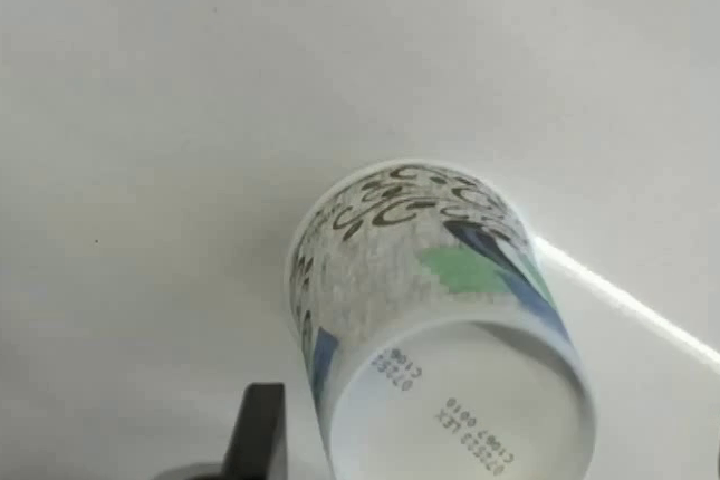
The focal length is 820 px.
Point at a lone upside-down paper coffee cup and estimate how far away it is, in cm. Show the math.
Location: (450, 391)
Opposite edges: (314, 403), (560, 314)
Size in the image = sqrt((560 - 314)**2 + (403 - 314)**2) = 262 px
Actual size ~ 5.9 cm
Distance from the camera = focal length * actual size / size in the image = 820 * 5.9 / 262 = 18.5 cm
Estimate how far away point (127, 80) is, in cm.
26.2
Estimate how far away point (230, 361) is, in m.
0.298
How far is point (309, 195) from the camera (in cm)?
27.7
